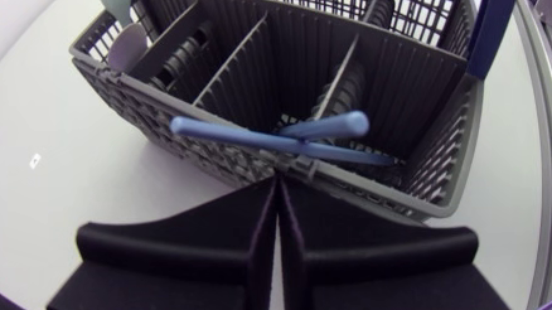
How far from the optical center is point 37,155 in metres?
0.250

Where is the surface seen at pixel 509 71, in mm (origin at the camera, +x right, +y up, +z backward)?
(269, 83, -236)

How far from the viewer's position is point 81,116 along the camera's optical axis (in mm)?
267

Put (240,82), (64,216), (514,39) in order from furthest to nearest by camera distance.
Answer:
(514,39)
(64,216)
(240,82)

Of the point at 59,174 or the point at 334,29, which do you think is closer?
the point at 334,29

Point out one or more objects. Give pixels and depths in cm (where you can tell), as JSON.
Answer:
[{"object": "crossed blue utensils", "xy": [279, 137]}, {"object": "basket", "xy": [303, 56], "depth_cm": 16.9}]

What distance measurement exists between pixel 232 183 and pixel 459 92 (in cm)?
15.7

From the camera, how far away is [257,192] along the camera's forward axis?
0.091 meters

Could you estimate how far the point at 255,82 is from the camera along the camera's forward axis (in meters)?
0.172

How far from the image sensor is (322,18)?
142 mm

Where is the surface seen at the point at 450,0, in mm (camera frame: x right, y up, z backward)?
(123, 102, -150)

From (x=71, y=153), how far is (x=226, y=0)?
0.749 ft

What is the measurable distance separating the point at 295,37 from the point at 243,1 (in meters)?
0.038

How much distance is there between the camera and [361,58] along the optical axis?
0.150 meters

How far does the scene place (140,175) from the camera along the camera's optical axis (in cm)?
22.9

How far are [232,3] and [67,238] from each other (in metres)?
0.248

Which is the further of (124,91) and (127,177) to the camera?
(127,177)

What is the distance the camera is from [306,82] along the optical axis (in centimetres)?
18.5
